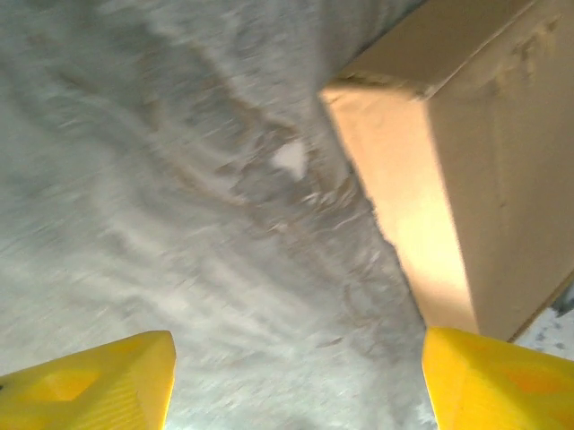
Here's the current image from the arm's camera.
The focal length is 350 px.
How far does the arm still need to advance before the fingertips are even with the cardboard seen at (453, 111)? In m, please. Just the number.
0.073
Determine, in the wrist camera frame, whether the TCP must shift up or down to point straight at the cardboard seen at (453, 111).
up
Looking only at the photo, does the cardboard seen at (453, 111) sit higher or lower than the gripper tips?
Higher
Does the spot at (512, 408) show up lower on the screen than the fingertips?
Yes
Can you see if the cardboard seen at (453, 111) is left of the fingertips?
No
